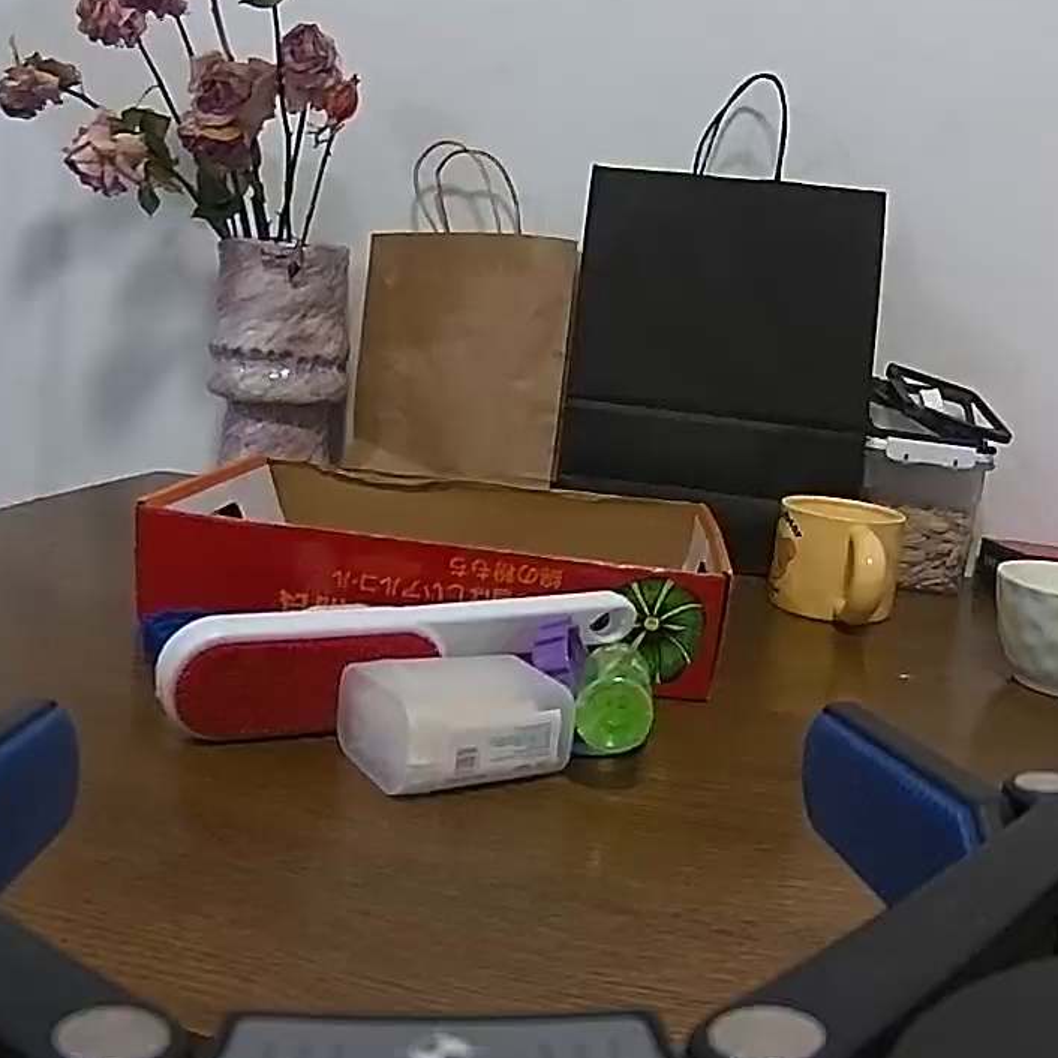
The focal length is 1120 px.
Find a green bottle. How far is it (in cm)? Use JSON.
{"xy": [612, 702], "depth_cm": 44.6}
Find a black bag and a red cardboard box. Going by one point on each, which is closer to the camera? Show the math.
Black bag: at (721, 343), depth ≈ 89.6 cm
Red cardboard box: at (255, 532), depth ≈ 60.2 cm
Comparison: 60.2 < 89.6
Closer to the camera: red cardboard box
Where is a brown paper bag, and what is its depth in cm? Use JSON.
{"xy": [462, 330], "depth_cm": 100.6}
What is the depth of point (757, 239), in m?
0.880
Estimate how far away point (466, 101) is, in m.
1.049
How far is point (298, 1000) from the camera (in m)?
0.294
